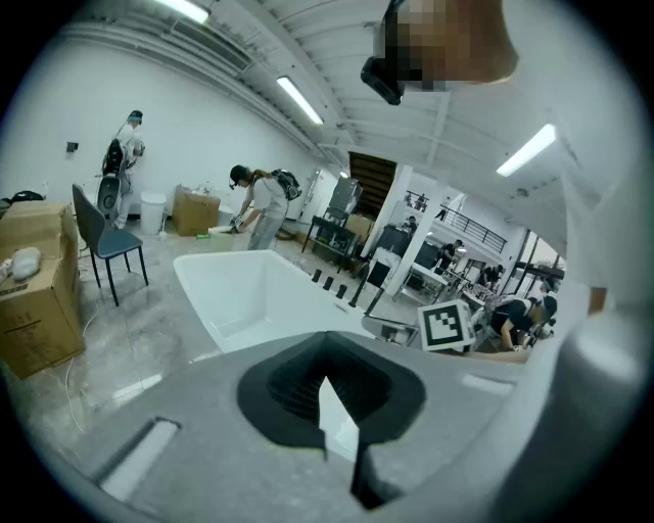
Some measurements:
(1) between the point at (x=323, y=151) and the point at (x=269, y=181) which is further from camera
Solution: The point at (x=323, y=151).
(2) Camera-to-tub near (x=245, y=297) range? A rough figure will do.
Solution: 1.0 meters.
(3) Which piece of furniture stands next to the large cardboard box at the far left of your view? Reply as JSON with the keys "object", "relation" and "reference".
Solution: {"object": "chair", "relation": "next to", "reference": "large cardboard box"}
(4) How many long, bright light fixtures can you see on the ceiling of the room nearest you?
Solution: I can see three long light fixtures on the ceiling.
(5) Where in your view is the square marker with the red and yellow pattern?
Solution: The square marker is black and white, right of centre.
